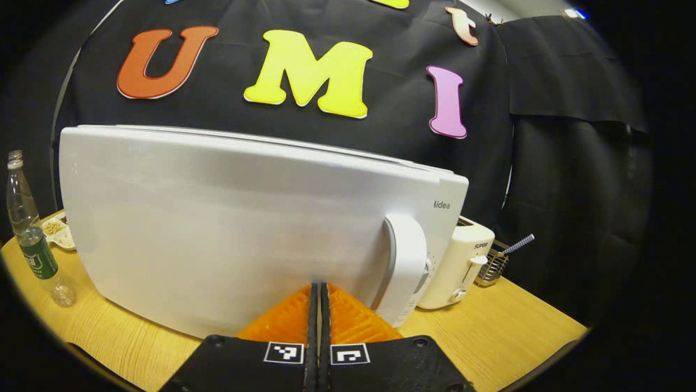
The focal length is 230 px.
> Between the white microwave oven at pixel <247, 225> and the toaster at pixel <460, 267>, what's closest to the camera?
The white microwave oven.
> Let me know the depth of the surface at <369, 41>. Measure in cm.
About 54.7 centimetres.
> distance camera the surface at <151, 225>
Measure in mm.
About 101 millimetres.
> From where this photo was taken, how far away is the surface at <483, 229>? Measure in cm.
About 29.4 centimetres.
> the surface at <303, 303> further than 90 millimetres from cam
Yes.
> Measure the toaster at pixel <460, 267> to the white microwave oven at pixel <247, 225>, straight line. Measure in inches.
About 11.1 inches.
